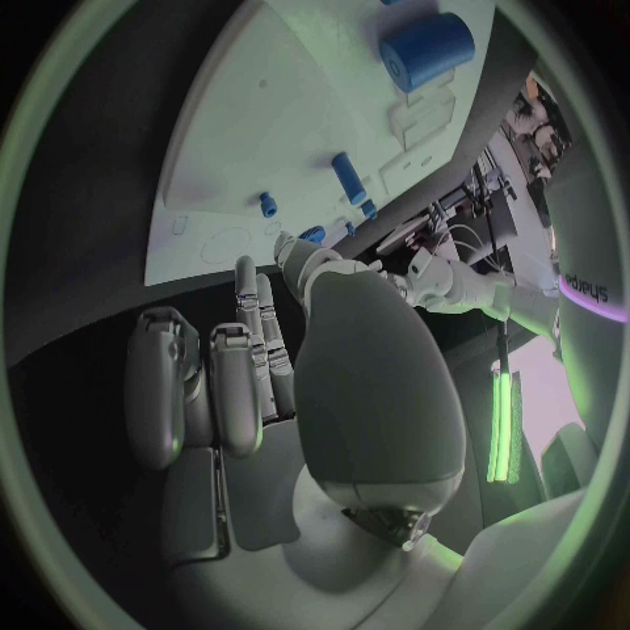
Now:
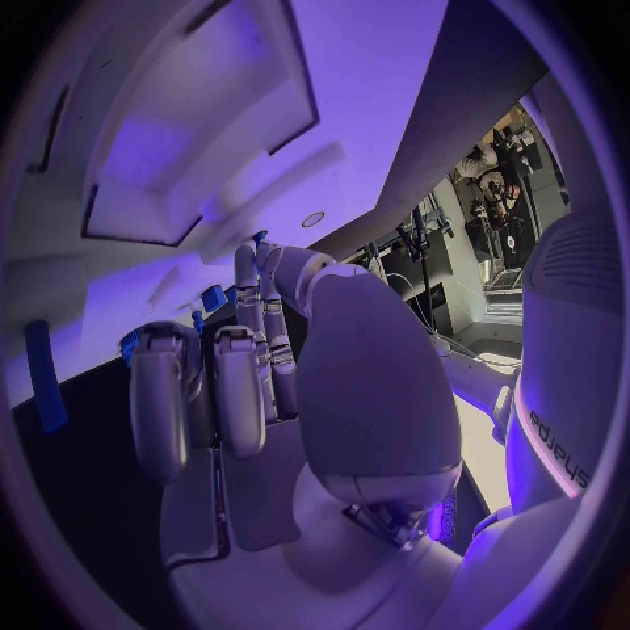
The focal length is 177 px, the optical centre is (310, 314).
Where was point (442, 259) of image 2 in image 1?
[506, 220]
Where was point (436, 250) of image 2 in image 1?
[499, 211]
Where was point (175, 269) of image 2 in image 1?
[369, 176]
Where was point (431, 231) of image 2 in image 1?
[492, 192]
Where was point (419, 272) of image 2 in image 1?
[485, 231]
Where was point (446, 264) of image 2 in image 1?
[511, 226]
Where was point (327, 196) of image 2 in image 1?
[435, 149]
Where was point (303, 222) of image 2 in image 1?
[422, 163]
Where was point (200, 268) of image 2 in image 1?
[376, 180]
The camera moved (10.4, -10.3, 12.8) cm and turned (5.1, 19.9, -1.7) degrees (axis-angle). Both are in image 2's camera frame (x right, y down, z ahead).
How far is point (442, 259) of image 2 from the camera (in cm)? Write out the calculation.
Same point in image 1: (506, 220)
Lens distortion: too large to triangulate
Estimated depth ≈ 118.0 cm
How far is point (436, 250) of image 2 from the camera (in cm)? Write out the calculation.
Same point in image 1: (499, 211)
Lens distortion: too large to triangulate
Estimated depth ≈ 118.1 cm
